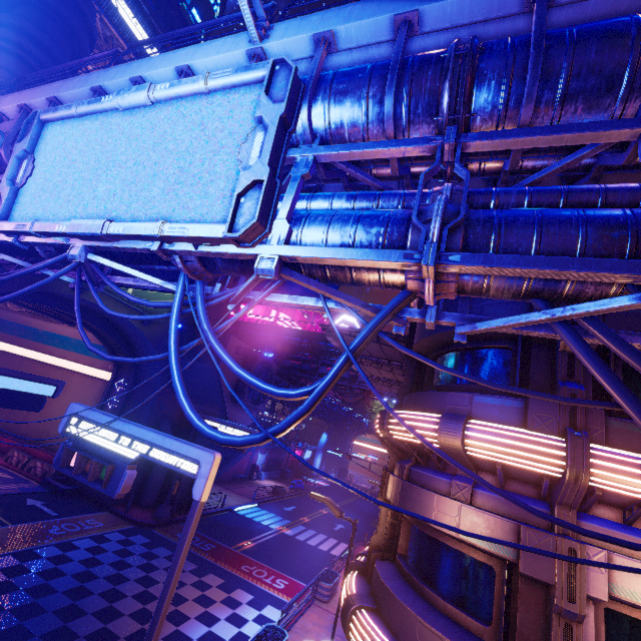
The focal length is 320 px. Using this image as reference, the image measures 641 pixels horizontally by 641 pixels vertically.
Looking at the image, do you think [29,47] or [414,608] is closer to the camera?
[414,608]

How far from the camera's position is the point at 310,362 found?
131 ft

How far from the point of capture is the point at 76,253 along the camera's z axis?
7.00 meters

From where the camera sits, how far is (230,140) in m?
5.26

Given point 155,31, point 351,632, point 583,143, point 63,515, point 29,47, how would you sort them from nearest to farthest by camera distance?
point 583,143 < point 351,632 < point 29,47 < point 63,515 < point 155,31

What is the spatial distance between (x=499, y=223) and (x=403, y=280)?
1533 millimetres

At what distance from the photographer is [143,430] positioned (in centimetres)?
814

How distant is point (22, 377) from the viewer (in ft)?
49.5

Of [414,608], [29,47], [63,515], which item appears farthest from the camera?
[63,515]

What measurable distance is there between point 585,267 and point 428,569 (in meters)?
7.57

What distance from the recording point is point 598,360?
410 cm

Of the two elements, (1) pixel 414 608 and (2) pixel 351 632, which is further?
(2) pixel 351 632

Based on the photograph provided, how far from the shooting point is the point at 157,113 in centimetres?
614

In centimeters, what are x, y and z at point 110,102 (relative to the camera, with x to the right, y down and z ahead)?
(-430, -446, 657)

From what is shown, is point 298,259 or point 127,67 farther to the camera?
point 127,67

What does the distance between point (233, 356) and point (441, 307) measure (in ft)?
69.3

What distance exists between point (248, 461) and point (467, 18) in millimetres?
45405

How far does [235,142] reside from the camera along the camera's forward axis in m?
5.20

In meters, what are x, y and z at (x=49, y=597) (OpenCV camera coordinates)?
(-10.43, 10.67, 12.34)

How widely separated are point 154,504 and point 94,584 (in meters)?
10.5

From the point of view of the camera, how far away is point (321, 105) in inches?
229

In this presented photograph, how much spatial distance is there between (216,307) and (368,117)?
26.5m

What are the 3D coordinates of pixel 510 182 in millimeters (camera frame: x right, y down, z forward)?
(4666, -3385, 7879)
